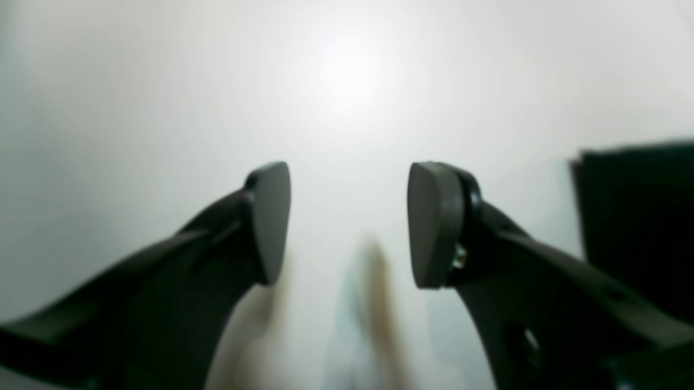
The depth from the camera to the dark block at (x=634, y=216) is 7.1 inches.
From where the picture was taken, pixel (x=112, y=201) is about 7.1 inches away.
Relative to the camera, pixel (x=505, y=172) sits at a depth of 7.4 inches.
